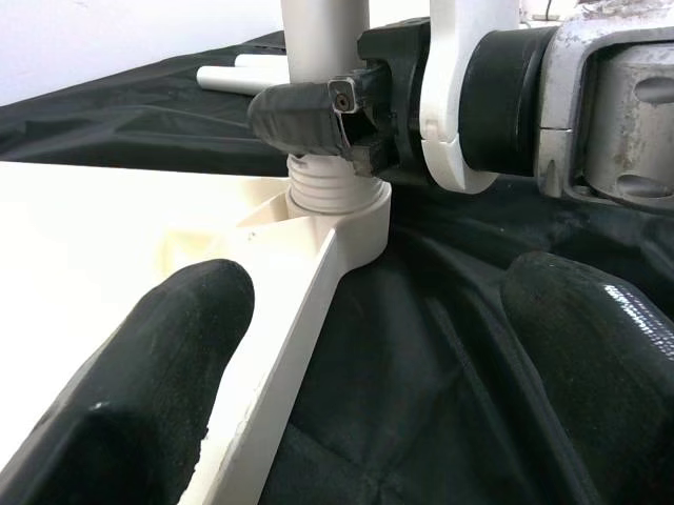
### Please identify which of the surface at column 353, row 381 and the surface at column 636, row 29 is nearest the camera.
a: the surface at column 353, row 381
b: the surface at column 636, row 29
b

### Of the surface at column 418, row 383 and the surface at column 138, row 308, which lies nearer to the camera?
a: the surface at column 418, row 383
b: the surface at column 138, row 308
b

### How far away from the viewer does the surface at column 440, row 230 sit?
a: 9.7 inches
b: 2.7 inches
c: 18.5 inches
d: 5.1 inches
a

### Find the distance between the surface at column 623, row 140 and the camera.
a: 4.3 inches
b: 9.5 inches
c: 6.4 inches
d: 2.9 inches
a

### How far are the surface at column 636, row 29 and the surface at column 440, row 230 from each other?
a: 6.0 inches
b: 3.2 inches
a

